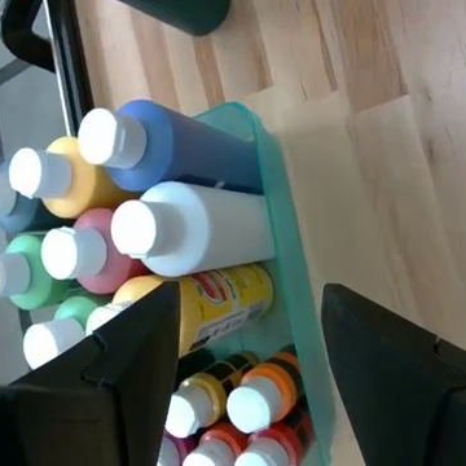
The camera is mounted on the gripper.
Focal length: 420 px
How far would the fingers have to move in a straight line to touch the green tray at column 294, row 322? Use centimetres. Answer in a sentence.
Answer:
The fingertips are 16.6 centimeters from the green tray at column 294, row 322.
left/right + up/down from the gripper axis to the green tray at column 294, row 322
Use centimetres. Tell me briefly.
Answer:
It's 3.8 centimeters right and 8.8 centimeters down.
